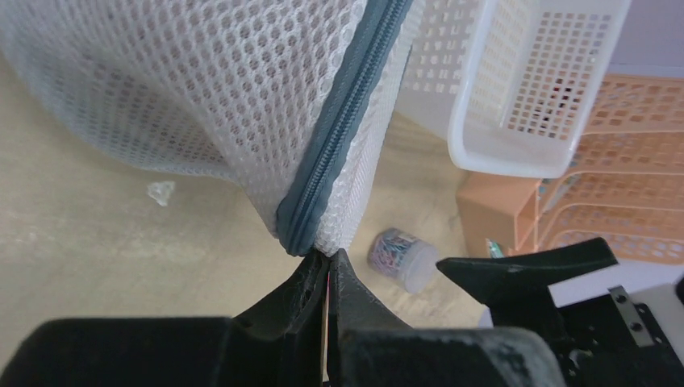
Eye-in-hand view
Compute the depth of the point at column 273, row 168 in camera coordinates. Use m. 0.111 meters or so.
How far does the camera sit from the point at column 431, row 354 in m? Estimated at 0.031 meters.
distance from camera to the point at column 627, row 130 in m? Roughly 0.475 meters.
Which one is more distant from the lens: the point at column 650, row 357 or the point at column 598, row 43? I'd go with the point at column 598, row 43.
